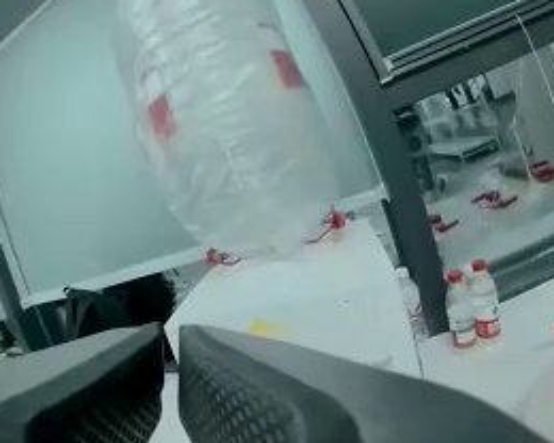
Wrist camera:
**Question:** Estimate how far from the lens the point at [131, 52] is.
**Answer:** Roughly 416mm.

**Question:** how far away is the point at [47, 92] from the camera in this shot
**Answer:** Roughly 1119mm.

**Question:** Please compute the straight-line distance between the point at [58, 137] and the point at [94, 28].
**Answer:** Roughly 520mm.

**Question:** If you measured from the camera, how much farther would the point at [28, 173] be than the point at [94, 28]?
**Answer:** Roughly 186mm.

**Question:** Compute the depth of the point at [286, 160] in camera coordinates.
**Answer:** Roughly 414mm.

